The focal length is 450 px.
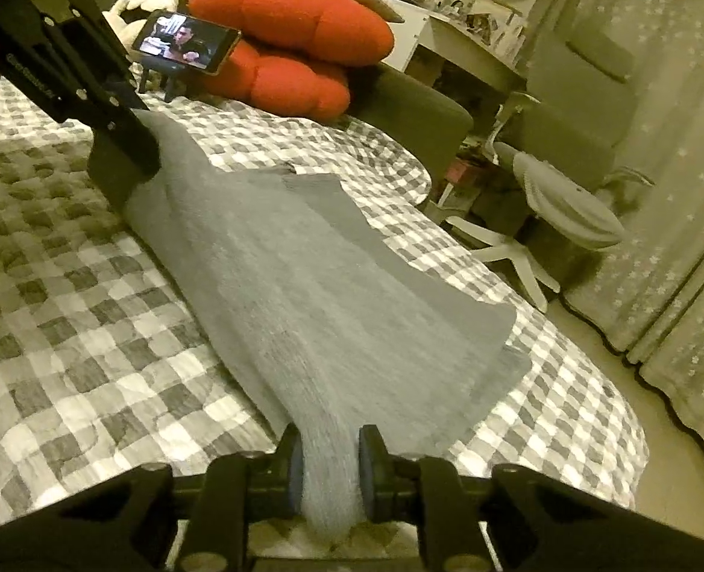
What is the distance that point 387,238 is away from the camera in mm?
450

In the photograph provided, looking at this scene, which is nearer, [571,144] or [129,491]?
[129,491]

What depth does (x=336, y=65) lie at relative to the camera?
760 millimetres

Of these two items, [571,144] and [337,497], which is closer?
[337,497]

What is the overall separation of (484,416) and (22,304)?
0.278 meters

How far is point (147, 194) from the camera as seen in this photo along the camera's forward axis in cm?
24.4

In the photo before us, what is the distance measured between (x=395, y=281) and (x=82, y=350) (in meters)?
0.216

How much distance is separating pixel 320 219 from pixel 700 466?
6.261 ft

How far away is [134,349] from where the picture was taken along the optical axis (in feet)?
0.685

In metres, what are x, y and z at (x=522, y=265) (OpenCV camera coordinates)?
(0.646, -0.087, 1.624)

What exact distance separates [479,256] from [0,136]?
1509 mm

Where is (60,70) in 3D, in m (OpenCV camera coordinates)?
(-0.141, -0.111, 0.168)

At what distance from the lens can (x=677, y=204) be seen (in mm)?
1469

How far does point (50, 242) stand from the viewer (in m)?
0.240

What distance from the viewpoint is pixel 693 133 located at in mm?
1377

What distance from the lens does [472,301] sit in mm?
350

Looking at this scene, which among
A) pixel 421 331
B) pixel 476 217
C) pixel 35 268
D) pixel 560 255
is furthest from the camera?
pixel 476 217

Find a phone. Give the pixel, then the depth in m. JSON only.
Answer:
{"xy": [188, 43], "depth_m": 0.551}
